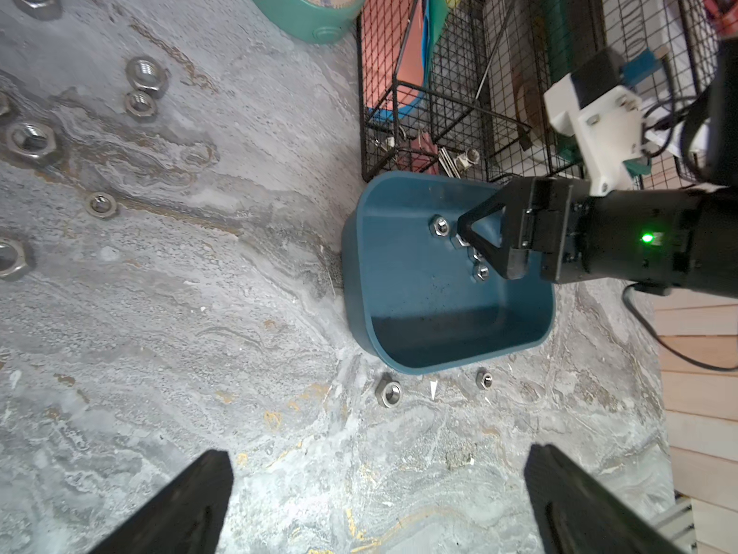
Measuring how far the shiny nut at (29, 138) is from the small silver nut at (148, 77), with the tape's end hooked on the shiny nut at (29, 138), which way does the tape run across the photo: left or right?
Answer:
right
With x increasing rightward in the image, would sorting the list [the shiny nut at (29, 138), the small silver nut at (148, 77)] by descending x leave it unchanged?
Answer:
no
